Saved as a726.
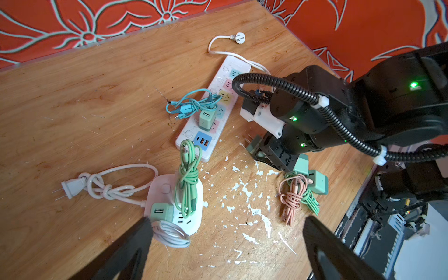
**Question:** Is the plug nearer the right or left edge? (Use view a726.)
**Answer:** Left.

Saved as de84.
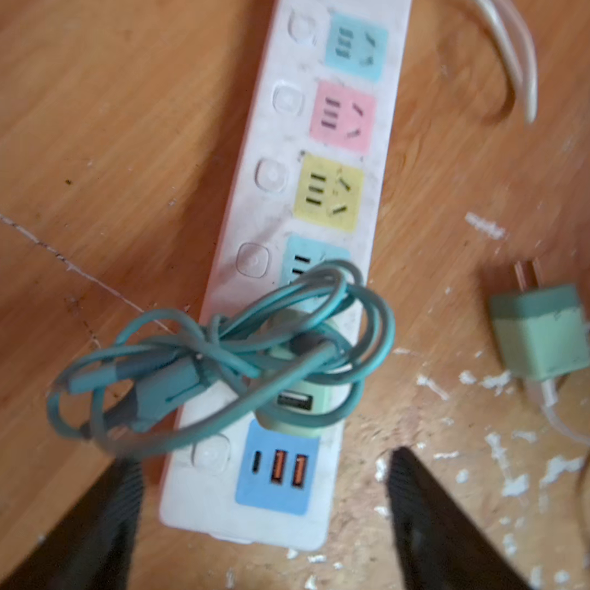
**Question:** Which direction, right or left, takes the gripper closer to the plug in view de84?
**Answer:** Right.

